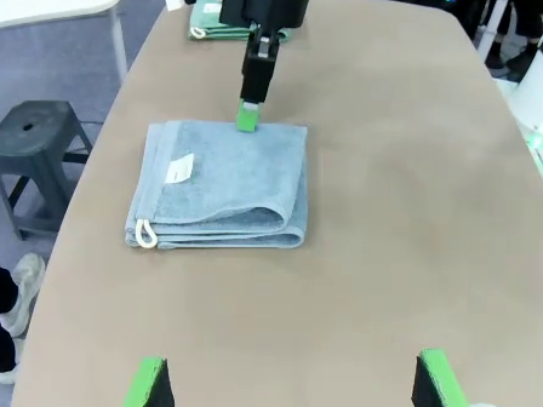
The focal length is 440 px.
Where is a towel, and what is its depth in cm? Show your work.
Position in the image: (218, 187)
Edge pixels: (138, 184), (306, 184)
Apparent size = 306 - 138 = 168 px
Real size ~ 18.8 cm
Depth = focal length * real size / apparent size = 440 * 18.8 / 168 = 49.2 cm
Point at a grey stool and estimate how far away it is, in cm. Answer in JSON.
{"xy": [28, 148], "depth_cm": 113.2}
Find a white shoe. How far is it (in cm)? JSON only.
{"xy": [28, 275], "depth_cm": 123.8}
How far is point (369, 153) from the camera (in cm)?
53.3
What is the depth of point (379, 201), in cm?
48.9
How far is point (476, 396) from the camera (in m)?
0.364
